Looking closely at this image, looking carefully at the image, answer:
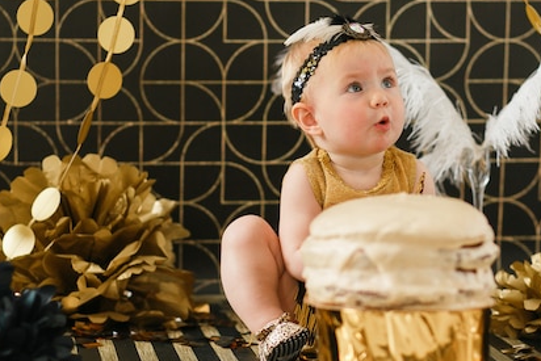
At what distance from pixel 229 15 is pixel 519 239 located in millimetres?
693

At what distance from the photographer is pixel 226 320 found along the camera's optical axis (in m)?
1.88

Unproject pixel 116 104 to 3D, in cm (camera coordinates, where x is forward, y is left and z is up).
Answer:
(210, 28, 14)

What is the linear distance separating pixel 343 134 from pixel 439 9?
0.62 meters

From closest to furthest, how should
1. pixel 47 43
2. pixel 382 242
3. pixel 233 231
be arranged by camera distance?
pixel 382 242, pixel 233 231, pixel 47 43

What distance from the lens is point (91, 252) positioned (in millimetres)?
1876

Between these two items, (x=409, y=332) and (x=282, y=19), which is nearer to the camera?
(x=409, y=332)

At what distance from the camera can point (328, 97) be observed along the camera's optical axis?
1.61 metres

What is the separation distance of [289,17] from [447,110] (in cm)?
37

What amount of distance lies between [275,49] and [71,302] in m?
0.62

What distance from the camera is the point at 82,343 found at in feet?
5.57

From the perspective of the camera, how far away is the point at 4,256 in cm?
186

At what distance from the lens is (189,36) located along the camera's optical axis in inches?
82.6

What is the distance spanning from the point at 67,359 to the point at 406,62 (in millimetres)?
812

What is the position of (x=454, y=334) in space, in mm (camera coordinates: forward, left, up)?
(1262, -200, -167)

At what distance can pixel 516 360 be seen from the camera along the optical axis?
5.33ft

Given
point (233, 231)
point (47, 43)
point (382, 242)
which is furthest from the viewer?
point (47, 43)

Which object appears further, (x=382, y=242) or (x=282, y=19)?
(x=282, y=19)

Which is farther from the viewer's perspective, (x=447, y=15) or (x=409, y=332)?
(x=447, y=15)

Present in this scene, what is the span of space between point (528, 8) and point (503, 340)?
502 mm

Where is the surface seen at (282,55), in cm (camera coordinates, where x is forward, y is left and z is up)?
(208, -2, 22)

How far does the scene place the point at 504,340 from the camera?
1.74m

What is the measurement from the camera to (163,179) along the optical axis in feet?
6.98
